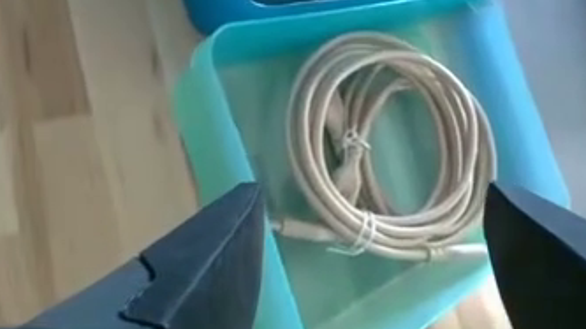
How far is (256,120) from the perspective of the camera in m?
0.357

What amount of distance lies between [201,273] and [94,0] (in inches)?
11.04

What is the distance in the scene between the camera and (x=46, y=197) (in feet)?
0.941

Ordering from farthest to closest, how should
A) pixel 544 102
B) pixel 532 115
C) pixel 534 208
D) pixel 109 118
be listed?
pixel 544 102 > pixel 532 115 > pixel 109 118 > pixel 534 208

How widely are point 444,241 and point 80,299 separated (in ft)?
1.065

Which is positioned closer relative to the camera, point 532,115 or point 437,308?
point 437,308

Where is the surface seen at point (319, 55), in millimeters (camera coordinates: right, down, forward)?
(17, -71, 363)

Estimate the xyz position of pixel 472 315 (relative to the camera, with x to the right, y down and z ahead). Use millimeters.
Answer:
(136, 113, 433)

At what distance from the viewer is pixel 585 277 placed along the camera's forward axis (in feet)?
0.236

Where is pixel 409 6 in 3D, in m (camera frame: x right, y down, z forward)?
(0.079, -0.107, 0.372)

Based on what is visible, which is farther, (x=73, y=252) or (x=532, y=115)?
(x=532, y=115)

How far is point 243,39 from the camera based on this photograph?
0.311 meters

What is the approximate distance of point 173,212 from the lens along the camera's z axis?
321 millimetres

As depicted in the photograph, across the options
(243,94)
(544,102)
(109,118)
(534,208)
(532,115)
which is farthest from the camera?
(544,102)

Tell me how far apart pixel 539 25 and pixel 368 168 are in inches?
82.11

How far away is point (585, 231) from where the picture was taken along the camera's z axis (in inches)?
3.17

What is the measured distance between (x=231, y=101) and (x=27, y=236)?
0.133 meters

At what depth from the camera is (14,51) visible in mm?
287

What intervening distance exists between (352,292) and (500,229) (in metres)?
0.289

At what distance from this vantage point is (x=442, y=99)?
1.278 feet

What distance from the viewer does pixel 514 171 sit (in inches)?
17.00

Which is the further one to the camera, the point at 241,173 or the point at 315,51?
the point at 315,51

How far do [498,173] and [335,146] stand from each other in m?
0.149
